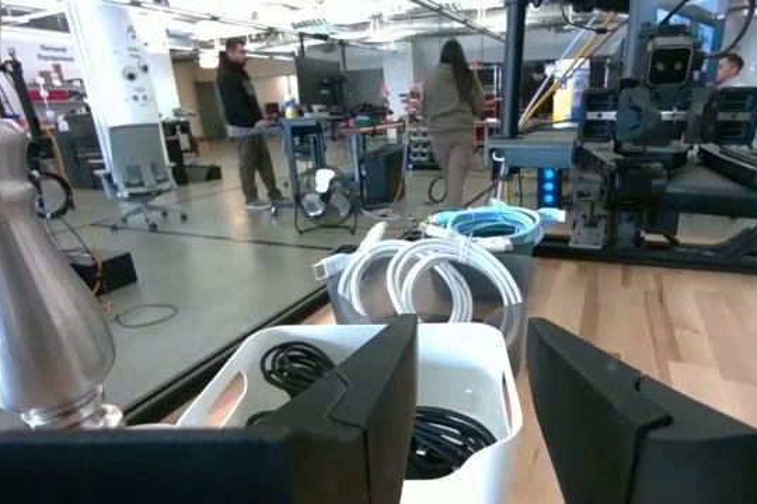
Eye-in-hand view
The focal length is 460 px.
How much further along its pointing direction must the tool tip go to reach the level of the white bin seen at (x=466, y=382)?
17.2 cm.
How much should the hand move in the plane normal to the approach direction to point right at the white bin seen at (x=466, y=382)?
1.3 cm to the right, then 13.7 cm down.
